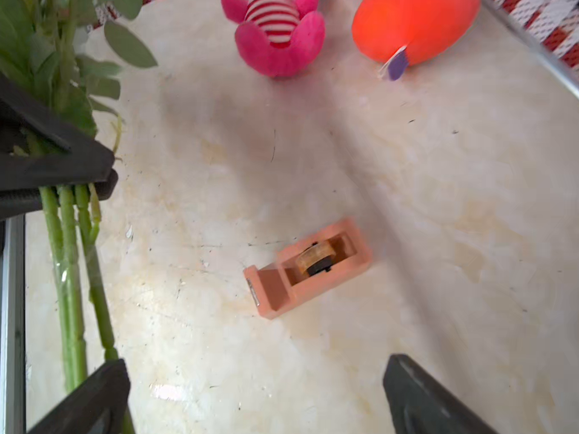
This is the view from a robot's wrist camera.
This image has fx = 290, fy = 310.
Operator: distance between point (195,238) and the orange-tan tape dispenser near (306,266) (meters)?
Robot: 0.158m or so.
Operator: Could you tell me how far apart point (391,57) and point (366,262) really are (meters)?
Robot: It's about 0.239m.
Operator: which is nearer, point (252,196) or point (98,149)
Robot: Point (98,149) is the nearer one.
